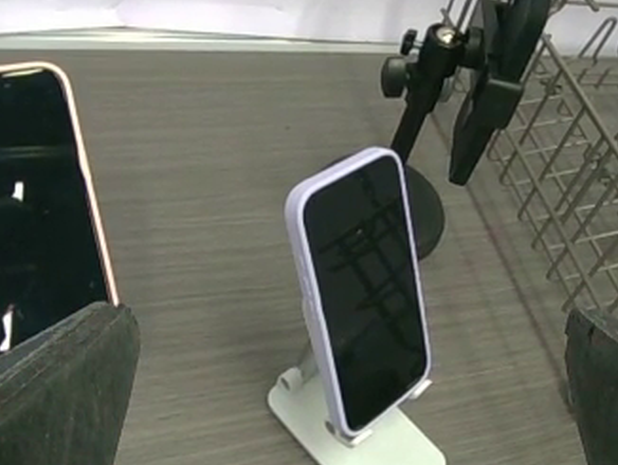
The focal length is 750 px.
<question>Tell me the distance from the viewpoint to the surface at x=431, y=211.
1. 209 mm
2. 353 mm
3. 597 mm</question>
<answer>3. 597 mm</answer>
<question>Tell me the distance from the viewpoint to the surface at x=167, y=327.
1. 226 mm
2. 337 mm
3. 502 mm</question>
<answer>3. 502 mm</answer>
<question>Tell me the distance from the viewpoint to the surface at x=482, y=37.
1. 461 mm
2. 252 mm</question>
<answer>1. 461 mm</answer>
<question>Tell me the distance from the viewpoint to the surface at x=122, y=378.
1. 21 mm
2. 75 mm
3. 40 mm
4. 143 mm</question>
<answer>4. 143 mm</answer>
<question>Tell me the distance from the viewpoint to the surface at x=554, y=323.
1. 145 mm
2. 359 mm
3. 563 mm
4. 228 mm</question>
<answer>3. 563 mm</answer>
